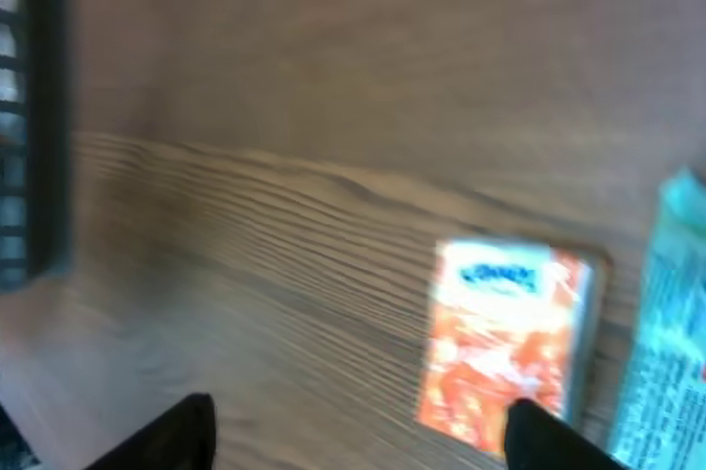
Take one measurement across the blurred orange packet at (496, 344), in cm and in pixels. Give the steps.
Actual span: about 5.4 cm
Edge pixels: (428, 334), (588, 358)
Span in the image = sqrt((588 - 428)^2 + (358 - 334)^2) = 162 px
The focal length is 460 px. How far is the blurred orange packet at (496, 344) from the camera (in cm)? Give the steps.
Distance from the camera = focal length * actual span / span in the image = 460 * 5.4 / 162 = 15.3 cm
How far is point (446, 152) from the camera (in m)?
0.19
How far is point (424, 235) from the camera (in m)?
0.20
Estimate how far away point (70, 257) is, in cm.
46.6
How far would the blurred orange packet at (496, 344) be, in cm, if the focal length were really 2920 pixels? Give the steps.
Distance from the camera = focal length * actual span / span in the image = 2920 * 5.4 / 162 = 97.3 cm
